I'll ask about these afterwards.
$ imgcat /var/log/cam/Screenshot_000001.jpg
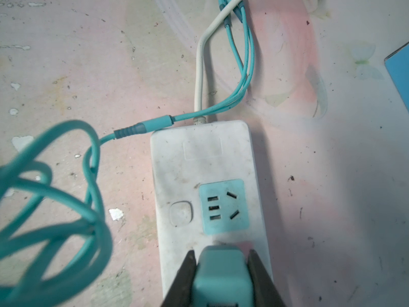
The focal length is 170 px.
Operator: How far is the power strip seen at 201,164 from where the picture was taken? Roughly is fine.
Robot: 13 centimeters
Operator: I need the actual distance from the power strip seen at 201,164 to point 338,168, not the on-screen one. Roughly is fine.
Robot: 13 centimeters
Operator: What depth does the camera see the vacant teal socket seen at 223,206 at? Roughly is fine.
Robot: 12 centimeters
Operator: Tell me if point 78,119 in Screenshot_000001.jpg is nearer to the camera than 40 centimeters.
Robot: yes
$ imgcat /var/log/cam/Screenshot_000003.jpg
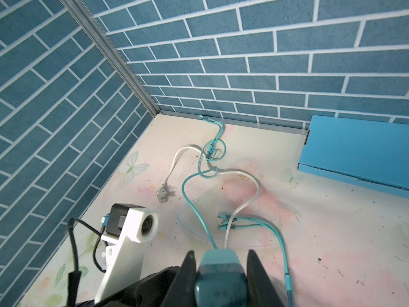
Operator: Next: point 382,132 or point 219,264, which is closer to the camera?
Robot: point 219,264
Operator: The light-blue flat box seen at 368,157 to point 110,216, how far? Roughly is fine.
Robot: 43 centimeters
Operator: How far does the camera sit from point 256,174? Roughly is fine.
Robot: 40 centimeters
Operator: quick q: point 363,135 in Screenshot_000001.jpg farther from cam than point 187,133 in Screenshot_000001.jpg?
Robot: yes
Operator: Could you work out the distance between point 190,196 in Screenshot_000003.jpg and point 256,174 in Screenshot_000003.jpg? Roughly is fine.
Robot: 17 centimeters
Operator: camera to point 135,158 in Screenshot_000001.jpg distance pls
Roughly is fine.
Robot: 16 centimeters
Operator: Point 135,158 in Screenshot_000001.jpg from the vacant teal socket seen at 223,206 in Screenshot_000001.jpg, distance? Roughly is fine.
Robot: 9 centimeters
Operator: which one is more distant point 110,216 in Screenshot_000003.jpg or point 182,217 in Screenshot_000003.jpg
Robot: point 182,217 in Screenshot_000003.jpg
